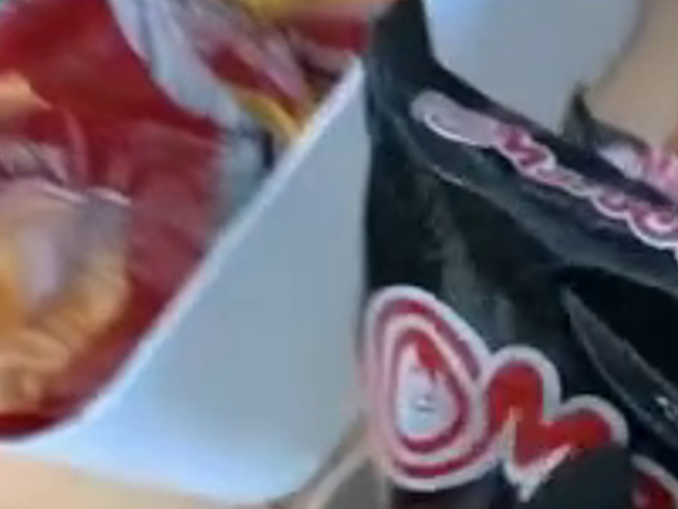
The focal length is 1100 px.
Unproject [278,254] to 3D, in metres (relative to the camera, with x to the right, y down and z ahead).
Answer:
(-0.010, 0.000, 0.219)

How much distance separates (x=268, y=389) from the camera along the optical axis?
23.6 centimetres

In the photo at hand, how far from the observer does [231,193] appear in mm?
215

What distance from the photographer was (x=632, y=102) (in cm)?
28.9

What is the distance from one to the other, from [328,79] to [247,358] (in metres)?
0.065

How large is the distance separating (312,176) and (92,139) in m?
0.038

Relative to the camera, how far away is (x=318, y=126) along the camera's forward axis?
0.698ft

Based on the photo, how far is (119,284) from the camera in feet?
0.736

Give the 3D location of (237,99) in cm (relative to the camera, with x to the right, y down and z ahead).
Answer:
(-1.8, -2.9, 22.4)

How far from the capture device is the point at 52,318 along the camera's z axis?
0.233 meters

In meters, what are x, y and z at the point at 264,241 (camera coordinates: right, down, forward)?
(-0.012, -0.002, 0.214)

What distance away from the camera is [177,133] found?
0.212 meters

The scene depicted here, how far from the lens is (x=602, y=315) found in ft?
0.400

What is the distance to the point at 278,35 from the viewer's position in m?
0.251
